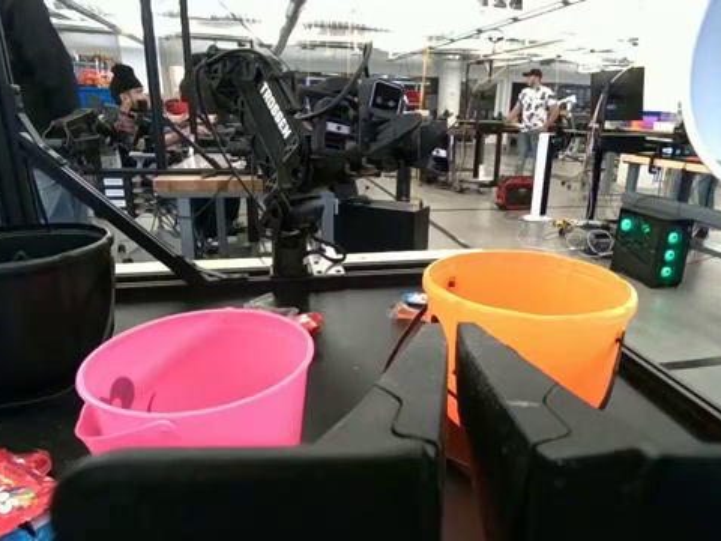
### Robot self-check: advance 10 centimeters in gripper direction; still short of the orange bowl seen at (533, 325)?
Yes

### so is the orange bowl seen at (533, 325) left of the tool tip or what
No

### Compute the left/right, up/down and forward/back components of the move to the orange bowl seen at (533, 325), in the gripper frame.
Right: 8.5 centimeters / down: 10.3 centimeters / forward: 21.2 centimeters

